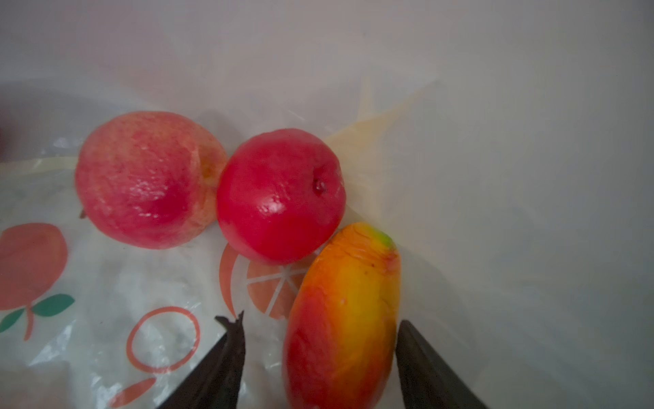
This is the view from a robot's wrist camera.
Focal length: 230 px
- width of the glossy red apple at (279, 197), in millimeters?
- 60 mm
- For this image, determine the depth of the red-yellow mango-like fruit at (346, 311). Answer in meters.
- 0.086 m
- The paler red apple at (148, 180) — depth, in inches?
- 3.7 in
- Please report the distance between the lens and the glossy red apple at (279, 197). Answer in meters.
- 0.095 m
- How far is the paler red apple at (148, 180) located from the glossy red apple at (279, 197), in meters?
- 0.054 m
